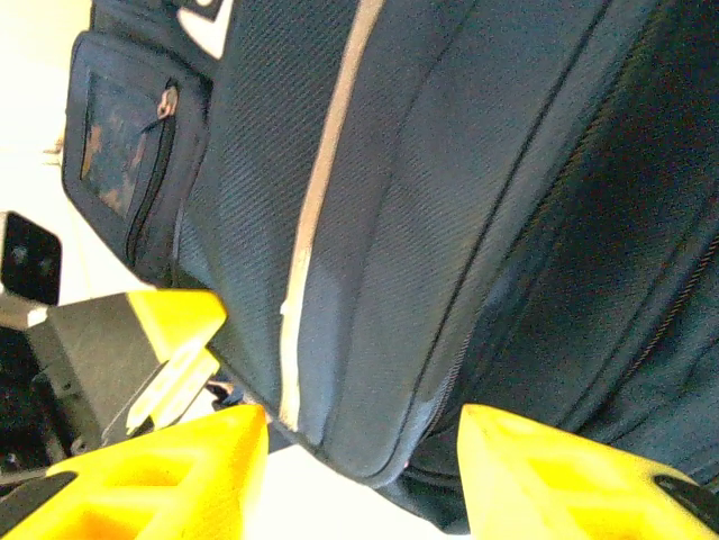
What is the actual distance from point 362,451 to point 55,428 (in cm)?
12.2

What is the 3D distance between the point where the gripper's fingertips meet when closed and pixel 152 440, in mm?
41

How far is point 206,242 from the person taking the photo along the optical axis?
191 millimetres

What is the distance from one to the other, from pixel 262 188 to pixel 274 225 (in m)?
0.014

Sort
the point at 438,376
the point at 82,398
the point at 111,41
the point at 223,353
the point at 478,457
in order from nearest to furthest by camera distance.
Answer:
the point at 478,457, the point at 438,376, the point at 82,398, the point at 223,353, the point at 111,41

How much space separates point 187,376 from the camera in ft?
0.680

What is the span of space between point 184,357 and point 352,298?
0.291 ft

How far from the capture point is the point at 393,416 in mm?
138

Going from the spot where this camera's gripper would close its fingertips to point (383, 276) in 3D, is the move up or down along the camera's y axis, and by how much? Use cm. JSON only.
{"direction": "up", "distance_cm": 3.2}

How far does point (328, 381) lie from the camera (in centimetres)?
16.1

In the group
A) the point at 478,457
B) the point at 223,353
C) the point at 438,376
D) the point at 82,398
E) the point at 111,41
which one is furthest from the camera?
the point at 111,41

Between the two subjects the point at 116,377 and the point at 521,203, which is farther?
the point at 116,377

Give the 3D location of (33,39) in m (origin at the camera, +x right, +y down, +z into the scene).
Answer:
(-0.384, -0.271, 0.519)

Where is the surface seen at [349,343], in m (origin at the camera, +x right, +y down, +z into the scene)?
(-0.002, 0.025, 0.148)

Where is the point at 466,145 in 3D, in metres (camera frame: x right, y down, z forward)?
(0.027, -0.029, 0.106)

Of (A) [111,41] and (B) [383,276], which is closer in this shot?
(B) [383,276]

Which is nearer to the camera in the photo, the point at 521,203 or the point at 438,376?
the point at 521,203

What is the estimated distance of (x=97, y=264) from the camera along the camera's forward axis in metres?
0.632

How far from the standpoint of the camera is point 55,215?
714 mm

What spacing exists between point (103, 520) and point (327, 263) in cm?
9.8

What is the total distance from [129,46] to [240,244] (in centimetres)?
16.4

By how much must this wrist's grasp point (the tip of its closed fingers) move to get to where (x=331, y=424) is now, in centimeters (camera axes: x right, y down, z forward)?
(-1.1, 2.5, 7.3)

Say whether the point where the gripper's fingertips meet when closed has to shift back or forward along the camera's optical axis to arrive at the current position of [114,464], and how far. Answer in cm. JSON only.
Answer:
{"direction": "back", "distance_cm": 2.7}

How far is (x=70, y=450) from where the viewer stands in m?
0.171

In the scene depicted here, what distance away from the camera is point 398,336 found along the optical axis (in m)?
0.129

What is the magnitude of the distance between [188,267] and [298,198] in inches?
3.48

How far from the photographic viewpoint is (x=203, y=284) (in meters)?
0.205
